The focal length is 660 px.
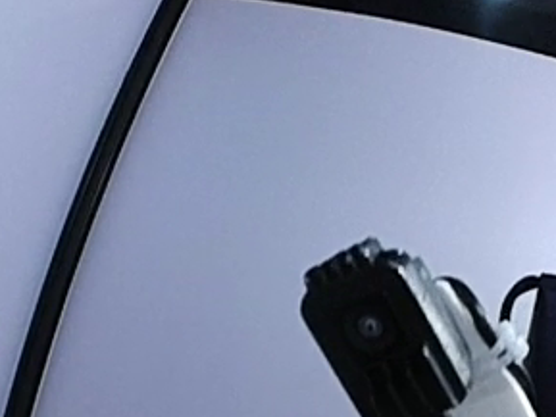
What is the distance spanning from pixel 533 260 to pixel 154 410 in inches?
21.05

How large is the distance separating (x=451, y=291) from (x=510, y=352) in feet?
0.089

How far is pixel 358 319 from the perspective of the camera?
18.2 cm

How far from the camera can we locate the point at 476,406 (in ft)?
0.622

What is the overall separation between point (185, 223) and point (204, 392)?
0.234 metres

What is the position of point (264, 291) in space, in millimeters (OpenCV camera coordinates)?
(-18, 107, 856)

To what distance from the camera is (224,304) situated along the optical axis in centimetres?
86.8

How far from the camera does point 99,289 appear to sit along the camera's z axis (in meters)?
0.934

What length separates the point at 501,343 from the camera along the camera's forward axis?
190 millimetres

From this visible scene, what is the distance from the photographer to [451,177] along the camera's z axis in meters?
0.825

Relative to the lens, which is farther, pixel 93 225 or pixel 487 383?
pixel 93 225

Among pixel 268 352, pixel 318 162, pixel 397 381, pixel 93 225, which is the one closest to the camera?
pixel 397 381

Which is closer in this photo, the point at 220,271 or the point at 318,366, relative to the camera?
the point at 318,366

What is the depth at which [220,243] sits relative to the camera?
89.4 centimetres

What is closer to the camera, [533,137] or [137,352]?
[533,137]

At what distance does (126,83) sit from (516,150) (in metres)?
0.584

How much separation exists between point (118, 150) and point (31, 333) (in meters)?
0.299

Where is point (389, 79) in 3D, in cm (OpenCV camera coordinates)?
(14.9, -17.8, 88.9)

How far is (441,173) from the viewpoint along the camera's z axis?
0.830 meters

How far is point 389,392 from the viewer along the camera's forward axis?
0.184m

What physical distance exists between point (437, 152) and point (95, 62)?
1.647ft

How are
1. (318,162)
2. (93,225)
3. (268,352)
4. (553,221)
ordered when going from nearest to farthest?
1. (553,221)
2. (268,352)
3. (318,162)
4. (93,225)

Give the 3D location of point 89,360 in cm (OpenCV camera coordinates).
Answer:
(-27.5, 21.0, 90.9)
